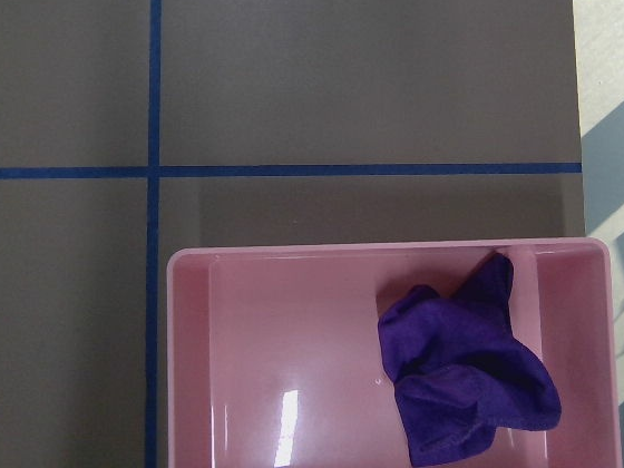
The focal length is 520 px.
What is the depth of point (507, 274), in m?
0.47
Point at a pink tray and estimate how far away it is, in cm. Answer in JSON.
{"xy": [279, 383], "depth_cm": 45.7}
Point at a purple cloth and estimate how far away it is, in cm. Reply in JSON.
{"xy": [467, 379], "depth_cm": 39.5}
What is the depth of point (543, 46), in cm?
50.0
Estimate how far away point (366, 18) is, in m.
0.49
